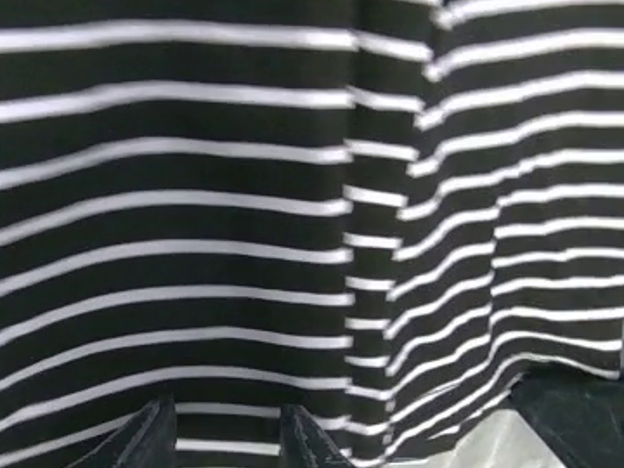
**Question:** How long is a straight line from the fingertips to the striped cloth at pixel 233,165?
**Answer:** 2.1 in.

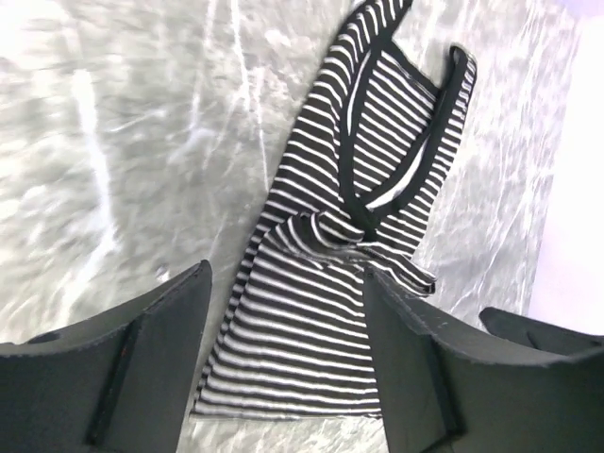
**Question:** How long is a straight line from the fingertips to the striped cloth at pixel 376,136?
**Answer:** 8.7 in.

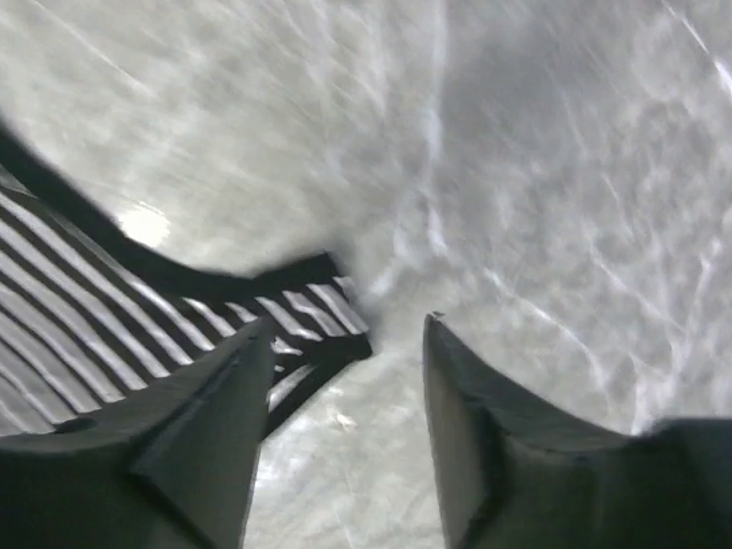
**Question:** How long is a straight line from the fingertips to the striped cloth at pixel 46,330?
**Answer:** 5.3 in.

